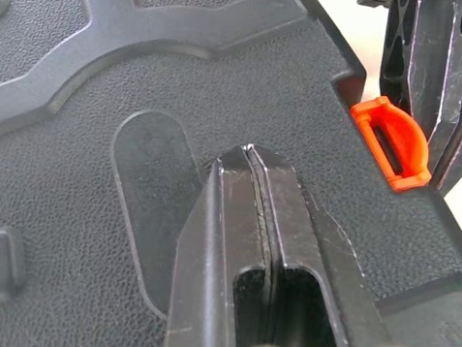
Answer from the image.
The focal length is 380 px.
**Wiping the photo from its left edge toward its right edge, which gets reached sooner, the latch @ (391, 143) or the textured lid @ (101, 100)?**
The textured lid.

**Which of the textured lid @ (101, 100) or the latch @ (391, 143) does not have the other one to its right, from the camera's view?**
The latch.

